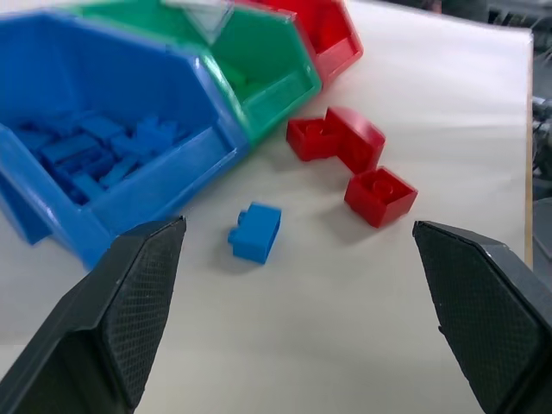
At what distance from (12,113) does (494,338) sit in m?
0.294

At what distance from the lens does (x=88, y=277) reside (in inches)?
2.57

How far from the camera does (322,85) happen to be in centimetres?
30.2

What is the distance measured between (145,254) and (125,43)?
20.2cm

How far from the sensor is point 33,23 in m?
0.227

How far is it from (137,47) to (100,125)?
0.064m

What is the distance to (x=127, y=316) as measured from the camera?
0.064 meters

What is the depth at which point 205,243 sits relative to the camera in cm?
19.8

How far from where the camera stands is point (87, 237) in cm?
14.2

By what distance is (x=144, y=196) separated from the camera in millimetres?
164

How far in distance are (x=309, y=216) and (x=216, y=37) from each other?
0.704 feet

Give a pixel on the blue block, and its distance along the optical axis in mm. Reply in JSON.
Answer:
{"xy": [256, 233], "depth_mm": 185}

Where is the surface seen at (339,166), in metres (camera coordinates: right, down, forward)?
(0.050, -0.032, 0.264)

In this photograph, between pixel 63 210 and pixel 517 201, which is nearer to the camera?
pixel 63 210

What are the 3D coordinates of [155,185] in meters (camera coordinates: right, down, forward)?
(-0.060, -0.011, 0.169)

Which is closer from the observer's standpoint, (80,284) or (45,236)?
(80,284)

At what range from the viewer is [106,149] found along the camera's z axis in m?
0.229

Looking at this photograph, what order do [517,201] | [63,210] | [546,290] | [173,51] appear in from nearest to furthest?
[546,290], [63,210], [173,51], [517,201]
